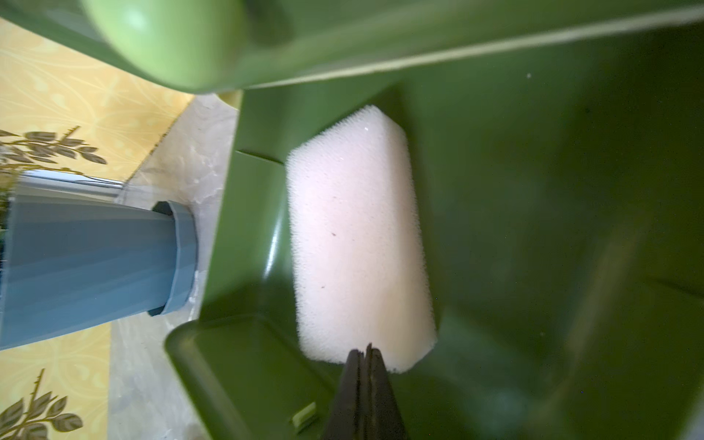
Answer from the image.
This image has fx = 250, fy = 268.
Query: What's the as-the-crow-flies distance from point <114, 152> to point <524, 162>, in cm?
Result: ~62.1 cm
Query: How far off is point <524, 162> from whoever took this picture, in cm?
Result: It's 10.3 cm away.
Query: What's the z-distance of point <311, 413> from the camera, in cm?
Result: Estimated at 12.8 cm.
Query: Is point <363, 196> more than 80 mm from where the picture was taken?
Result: Yes.
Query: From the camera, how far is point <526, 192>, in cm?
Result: 10.3 cm from the camera.
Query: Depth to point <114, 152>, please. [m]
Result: Somewhere near 0.444 m.
